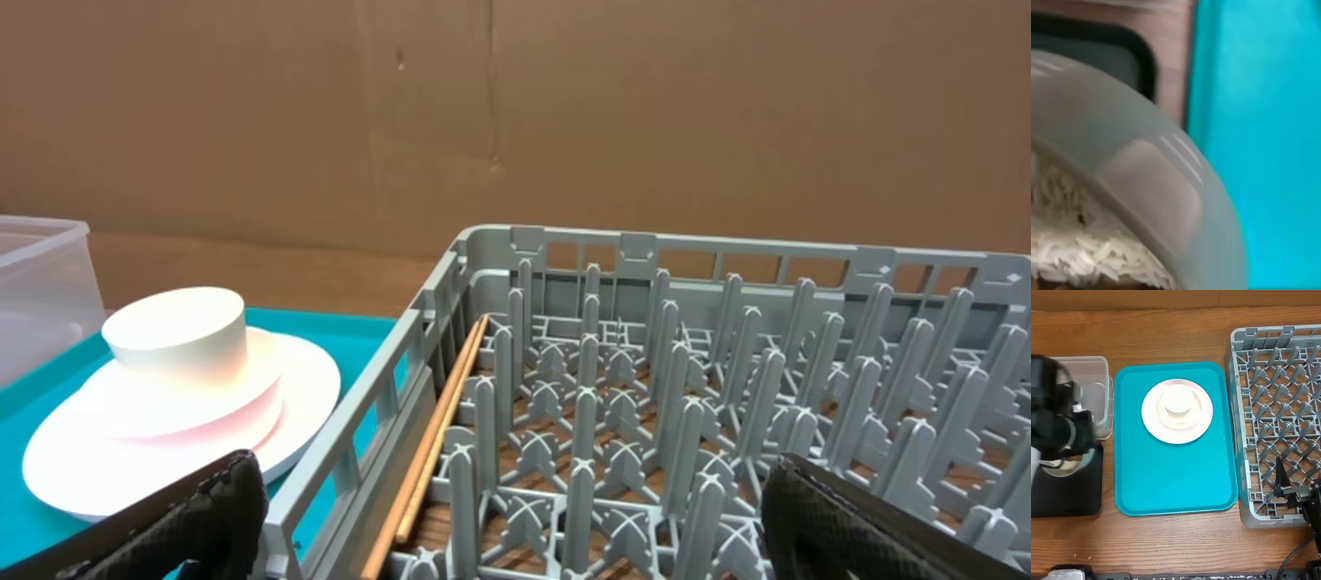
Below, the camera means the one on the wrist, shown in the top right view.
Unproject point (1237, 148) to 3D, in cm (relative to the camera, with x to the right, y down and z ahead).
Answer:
(4.3, 0.3, 31.7)

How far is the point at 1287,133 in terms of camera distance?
318mm

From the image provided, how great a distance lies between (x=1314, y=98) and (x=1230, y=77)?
0.202ft

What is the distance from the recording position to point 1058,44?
29.5 cm

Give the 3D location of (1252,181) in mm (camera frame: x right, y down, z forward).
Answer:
(54, 26, 322)

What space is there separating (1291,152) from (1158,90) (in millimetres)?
102

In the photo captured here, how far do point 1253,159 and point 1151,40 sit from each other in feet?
0.342

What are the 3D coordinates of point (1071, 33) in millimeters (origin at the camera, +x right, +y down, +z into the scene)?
(-61, -67, 295)

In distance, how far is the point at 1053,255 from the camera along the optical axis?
109mm

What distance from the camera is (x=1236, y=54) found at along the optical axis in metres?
0.306

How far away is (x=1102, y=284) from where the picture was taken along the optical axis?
0.362 ft

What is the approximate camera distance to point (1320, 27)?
30.7 cm

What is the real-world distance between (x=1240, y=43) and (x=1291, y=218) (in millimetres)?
130

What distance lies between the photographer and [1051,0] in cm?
29.2

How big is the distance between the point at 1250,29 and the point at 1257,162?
0.090 meters

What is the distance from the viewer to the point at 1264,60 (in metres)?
0.308

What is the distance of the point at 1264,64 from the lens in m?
0.308

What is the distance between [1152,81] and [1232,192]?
9.3 centimetres
